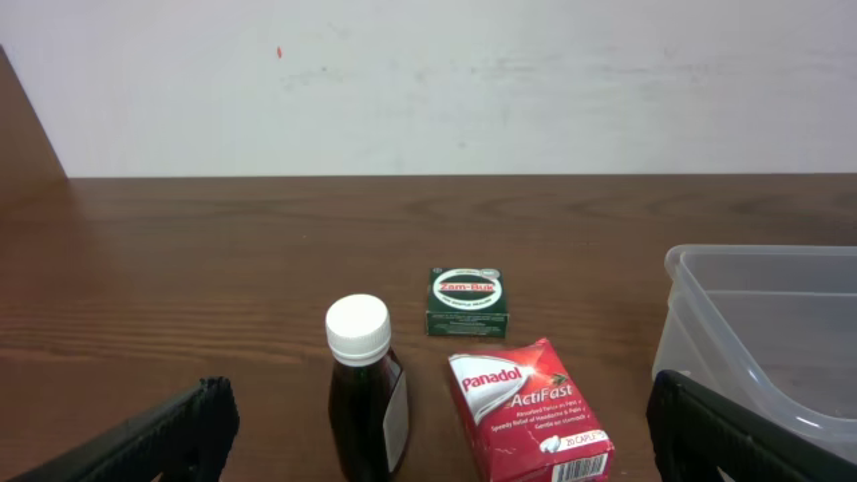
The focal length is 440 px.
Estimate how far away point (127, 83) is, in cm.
56.9
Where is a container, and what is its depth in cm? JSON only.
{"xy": [759, 330], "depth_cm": 27.8}
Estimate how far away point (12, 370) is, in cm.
32.4
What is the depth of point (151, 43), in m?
0.542
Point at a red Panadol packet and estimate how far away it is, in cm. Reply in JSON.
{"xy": [540, 441], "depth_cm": 22.8}
